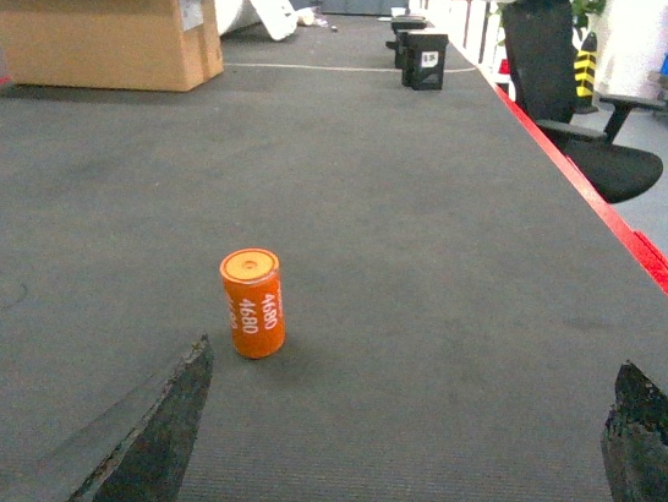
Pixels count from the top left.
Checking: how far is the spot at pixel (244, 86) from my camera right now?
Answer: 49.9 in
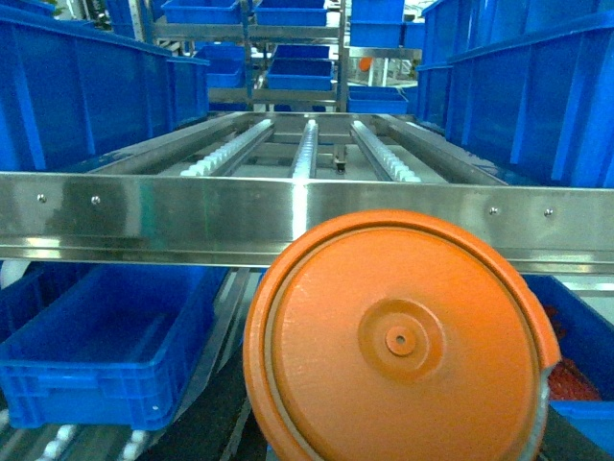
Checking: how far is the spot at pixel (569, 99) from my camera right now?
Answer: 15.3 in
